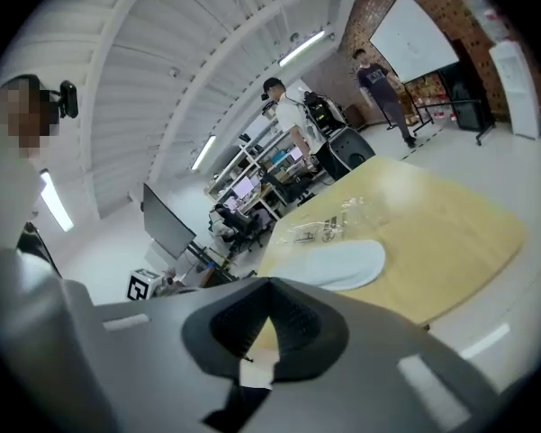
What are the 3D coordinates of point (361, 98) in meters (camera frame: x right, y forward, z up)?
(2.721, 2.772, 3.505)

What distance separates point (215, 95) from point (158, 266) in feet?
11.557

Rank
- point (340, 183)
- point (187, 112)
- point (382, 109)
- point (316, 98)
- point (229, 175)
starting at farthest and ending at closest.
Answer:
point (229, 175), point (382, 109), point (187, 112), point (316, 98), point (340, 183)

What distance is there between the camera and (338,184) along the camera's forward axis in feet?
1.850

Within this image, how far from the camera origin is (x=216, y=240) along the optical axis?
3537 millimetres

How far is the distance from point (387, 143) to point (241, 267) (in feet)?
12.371

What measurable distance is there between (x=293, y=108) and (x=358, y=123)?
451.7cm

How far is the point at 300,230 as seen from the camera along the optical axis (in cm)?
50.8

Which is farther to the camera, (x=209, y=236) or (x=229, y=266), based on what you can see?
(x=209, y=236)

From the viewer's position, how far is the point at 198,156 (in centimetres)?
307.6

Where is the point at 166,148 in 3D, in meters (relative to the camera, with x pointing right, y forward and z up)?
(-2.037, 2.107, 1.321)

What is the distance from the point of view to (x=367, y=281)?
0.592 ft

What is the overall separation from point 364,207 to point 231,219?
242.2cm

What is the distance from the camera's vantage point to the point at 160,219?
4.023 ft

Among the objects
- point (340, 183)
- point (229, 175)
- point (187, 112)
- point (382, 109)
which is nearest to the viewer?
point (340, 183)

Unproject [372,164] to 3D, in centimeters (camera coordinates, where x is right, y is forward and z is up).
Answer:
(41.7, 45.5, 21.1)

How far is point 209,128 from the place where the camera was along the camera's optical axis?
9.918ft

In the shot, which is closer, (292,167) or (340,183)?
(340,183)

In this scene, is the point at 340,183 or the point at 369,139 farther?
the point at 369,139

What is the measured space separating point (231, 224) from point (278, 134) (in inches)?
100.92

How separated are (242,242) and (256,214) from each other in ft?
3.566

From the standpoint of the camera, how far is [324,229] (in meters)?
0.405

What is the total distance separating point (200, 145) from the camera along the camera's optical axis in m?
3.420
